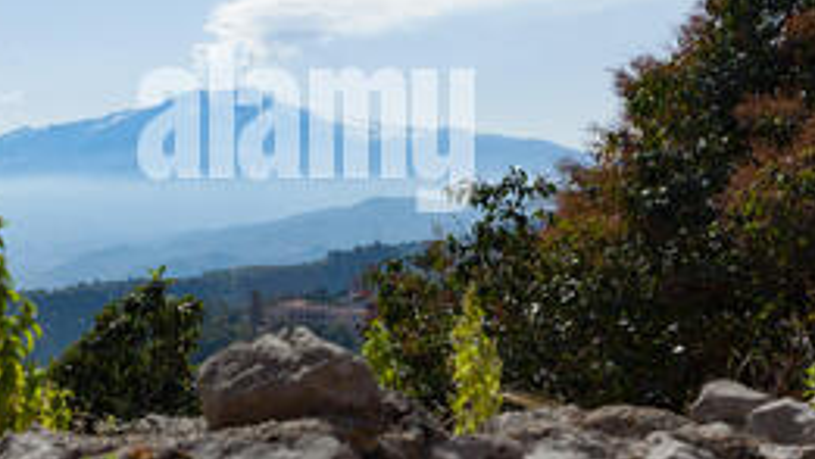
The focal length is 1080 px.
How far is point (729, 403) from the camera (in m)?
5.268
